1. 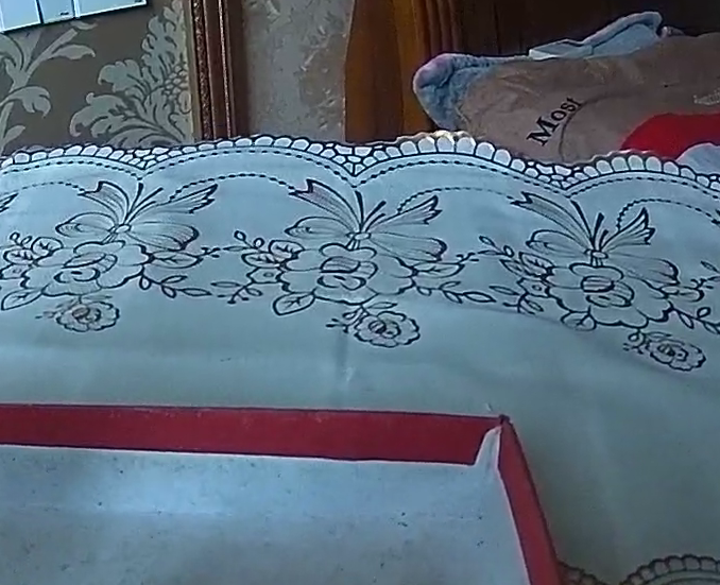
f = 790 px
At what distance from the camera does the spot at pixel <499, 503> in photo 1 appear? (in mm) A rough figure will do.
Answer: 199 mm
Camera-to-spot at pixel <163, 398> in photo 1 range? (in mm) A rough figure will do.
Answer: 265 mm
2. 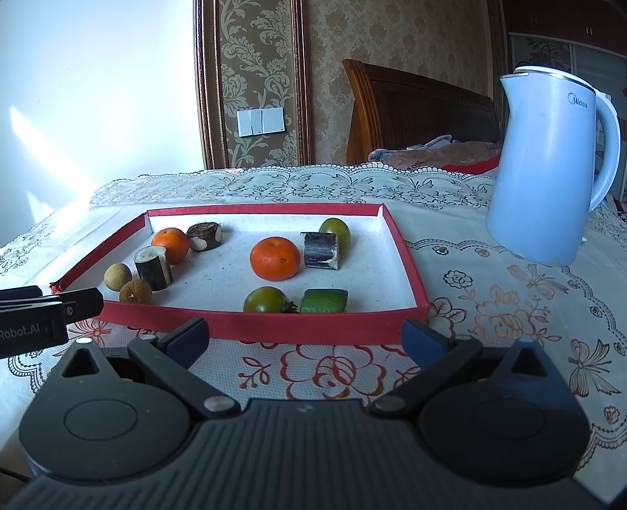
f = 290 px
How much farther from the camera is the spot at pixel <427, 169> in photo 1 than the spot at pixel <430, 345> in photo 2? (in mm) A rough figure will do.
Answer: 361 mm
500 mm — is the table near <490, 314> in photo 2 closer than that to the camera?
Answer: Yes
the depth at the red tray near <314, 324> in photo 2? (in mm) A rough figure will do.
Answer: 180 mm
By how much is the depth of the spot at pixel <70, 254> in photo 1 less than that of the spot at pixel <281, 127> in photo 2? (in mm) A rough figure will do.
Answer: 603 mm
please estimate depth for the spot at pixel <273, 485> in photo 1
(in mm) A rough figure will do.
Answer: 210 mm
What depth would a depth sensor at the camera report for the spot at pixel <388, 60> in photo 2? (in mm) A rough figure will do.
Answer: 1192 mm
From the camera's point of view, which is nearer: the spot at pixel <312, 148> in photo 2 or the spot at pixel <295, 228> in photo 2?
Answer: The spot at pixel <295, 228> in photo 2
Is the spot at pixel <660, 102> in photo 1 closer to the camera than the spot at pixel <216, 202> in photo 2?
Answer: No
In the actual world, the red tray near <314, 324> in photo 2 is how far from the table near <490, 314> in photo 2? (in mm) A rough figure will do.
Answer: 151 mm
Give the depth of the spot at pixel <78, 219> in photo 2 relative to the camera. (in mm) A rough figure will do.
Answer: 452 mm
